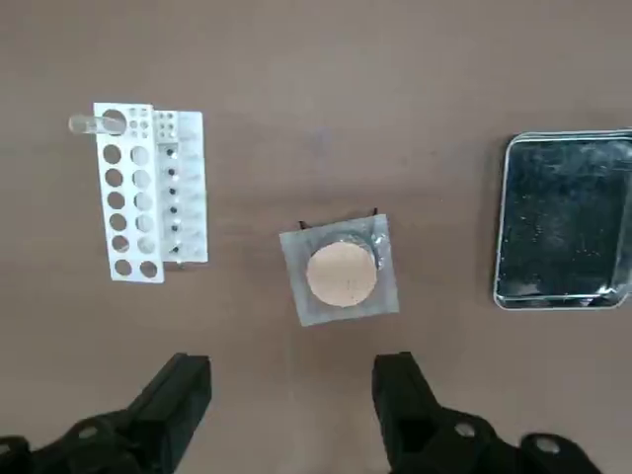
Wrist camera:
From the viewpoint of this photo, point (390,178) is 0.553 meters away.
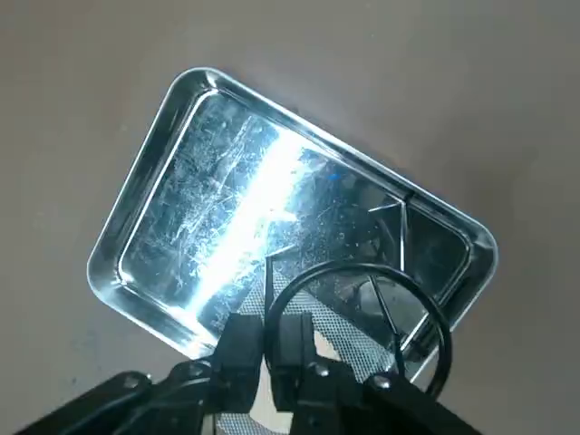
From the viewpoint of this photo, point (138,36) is 0.270 meters away.
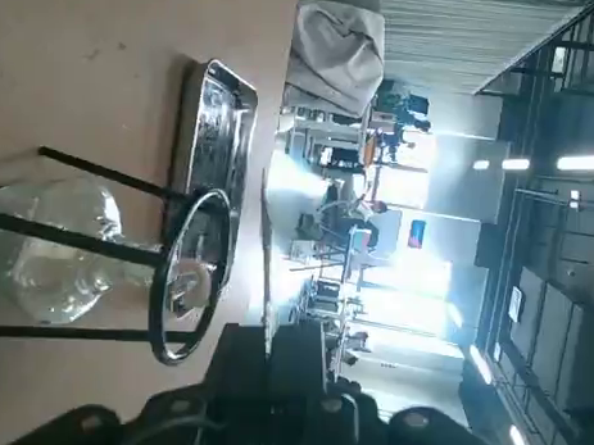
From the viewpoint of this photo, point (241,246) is 0.790 meters away.
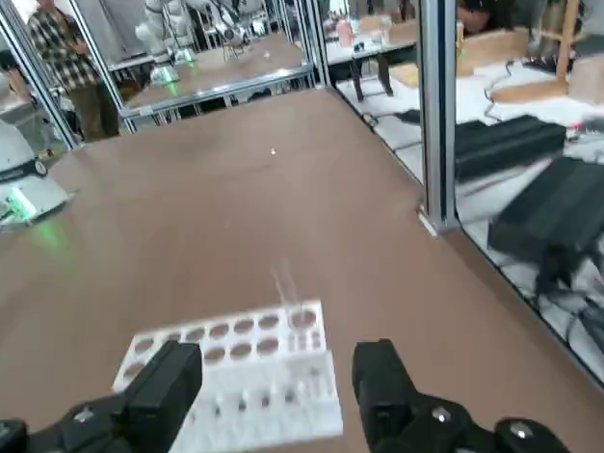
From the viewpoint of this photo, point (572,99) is 0.981 meters away.
